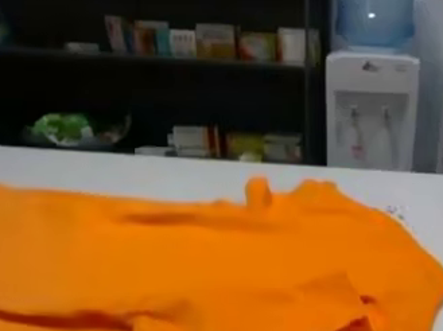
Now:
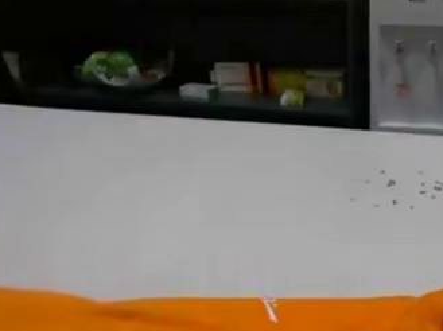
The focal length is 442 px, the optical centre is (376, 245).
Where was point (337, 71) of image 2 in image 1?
[295, 137]
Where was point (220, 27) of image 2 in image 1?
[179, 94]
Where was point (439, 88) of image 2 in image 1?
[393, 150]
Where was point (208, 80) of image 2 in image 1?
[165, 143]
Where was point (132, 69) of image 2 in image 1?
[86, 130]
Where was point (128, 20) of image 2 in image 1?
[86, 86]
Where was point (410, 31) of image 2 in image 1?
[364, 97]
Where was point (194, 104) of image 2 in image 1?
hidden
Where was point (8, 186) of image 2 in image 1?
out of view
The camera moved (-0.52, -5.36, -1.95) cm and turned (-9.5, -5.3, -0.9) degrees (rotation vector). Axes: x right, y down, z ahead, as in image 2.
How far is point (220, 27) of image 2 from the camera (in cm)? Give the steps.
Match in image 1: (179, 94)
Lens distortion: small
Corrected for the turn = (179, 94) rotated by (9.5, 5.3, 0.9) degrees = (217, 11)
Disparity in y = 11 - 27 = -16 px
Pixels from centre = 11 - 245 = -234 px
Depth = (focal length * move down - pixels from centre * move ahead) / disparity = (442 * (-5.36) - (-234) * (-1.95)) / (-16) = (-2369.12 - 456.3) / (-16) = -2825.42 / (-16) = 176.6 cm
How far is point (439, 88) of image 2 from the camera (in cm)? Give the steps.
Match in image 1: (393, 150)
Lens distortion: small
Corrected for the turn = (393, 150) rotated by (9.5, 5.3, 0.9) degrees = (438, 69)
Disparity in y = 69 - 88 = -19 px
Pixels from centre = 69 - 245 = -176 px
Depth = (focal length * move down - pixels from centre * move ahead) / disparity = (442 * (-5.36) - (-176) * (-1.95)) / (-19) = (-2369.12 - 343.2) / (-19) = -2712.32 / (-19) = 142.8 cm
